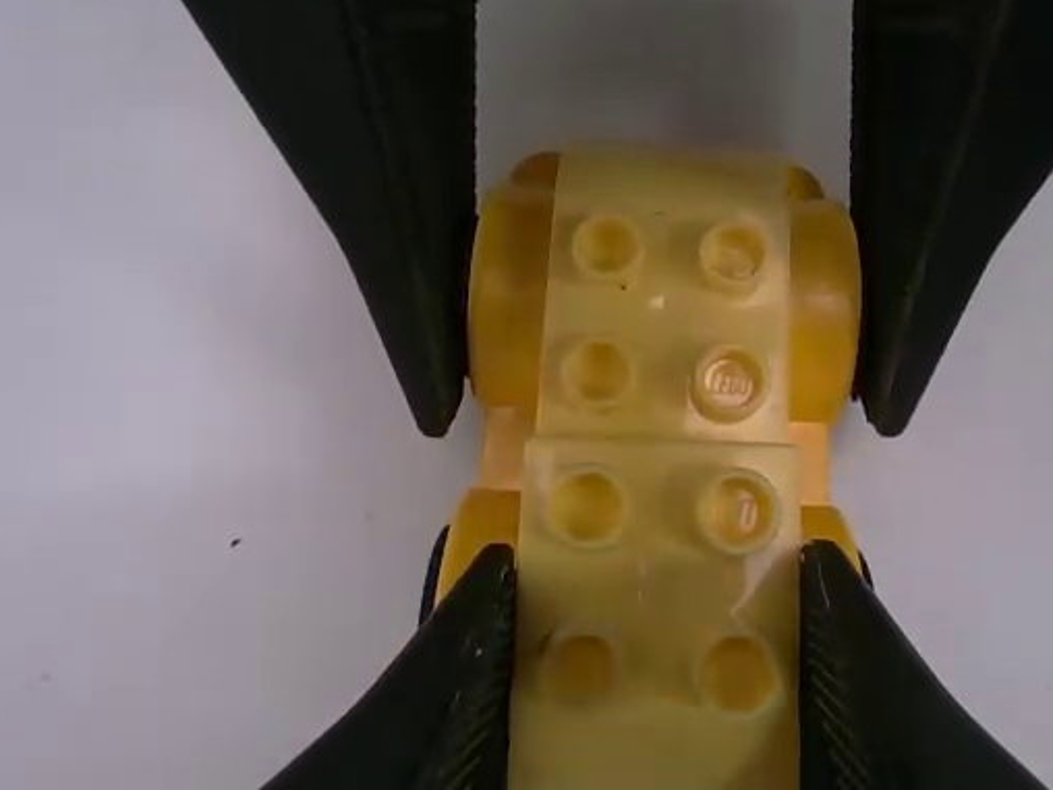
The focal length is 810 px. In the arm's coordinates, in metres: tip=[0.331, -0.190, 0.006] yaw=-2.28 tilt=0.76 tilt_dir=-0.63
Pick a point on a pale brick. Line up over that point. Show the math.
Pale brick: pixel (658, 625)
Spot straight below the gripper: (643, 594)
Gap right in the image ≈ 0.003 m
Gap up in the image ≈ -0.003 m
Image right, in the arm's axes = (cos(yaw), sin(yaw)) = (cos(-2.28), sin(-2.28)) = (-0.651, -0.759)
Image up, in the arm's axes = (-sin(yaw), cos(yaw)) = (0.759, -0.651)
Move = gap right · image right + gap up · image up = 0.003 · (-0.651, -0.759) + (-0.003) · (0.759, -0.651) = (-0.004, 0.000) m
New position = tip + move = (0.331, -0.190) + (-0.004, 0.000) = (0.327, -0.190) m
Distance to move = √((-0.004)² + 0.000²) = 0.004 m
Lined up before the move (within 0.02 m)? 0.004 < 0.02, so yes
